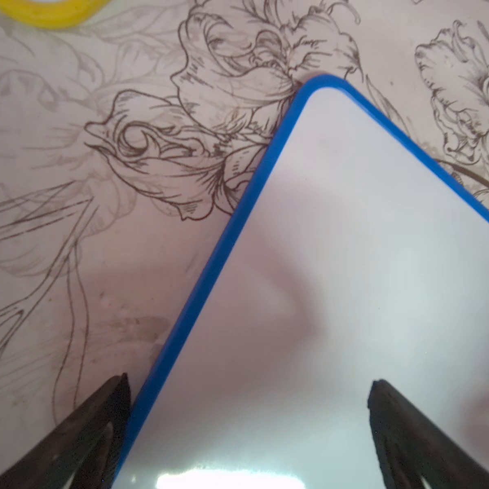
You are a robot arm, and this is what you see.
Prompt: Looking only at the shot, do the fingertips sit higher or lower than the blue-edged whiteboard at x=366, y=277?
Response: lower

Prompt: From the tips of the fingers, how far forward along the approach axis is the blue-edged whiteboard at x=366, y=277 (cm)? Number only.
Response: 4.7

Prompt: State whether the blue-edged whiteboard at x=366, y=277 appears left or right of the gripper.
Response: right

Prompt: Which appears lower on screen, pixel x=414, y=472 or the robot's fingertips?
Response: pixel x=414, y=472

